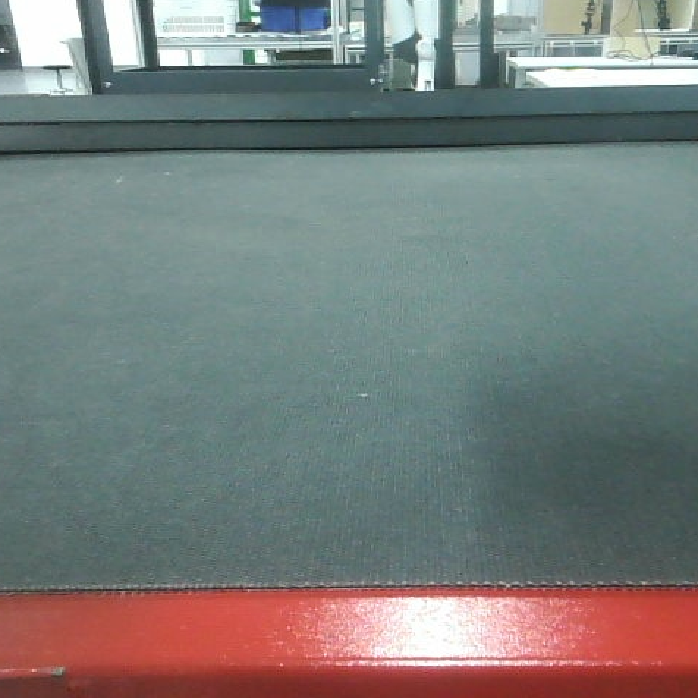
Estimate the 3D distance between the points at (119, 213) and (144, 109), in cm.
38.5
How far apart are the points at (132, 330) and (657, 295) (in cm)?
36.4
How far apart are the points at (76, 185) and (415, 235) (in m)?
0.47
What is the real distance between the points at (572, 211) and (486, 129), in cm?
38.8
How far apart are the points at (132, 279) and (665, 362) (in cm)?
40.1
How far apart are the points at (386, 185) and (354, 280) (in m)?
0.31
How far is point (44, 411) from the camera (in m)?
0.38
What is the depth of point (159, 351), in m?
0.45
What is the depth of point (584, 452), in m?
0.33
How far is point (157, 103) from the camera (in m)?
1.06
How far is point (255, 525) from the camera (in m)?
0.29
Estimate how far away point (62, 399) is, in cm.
39.2
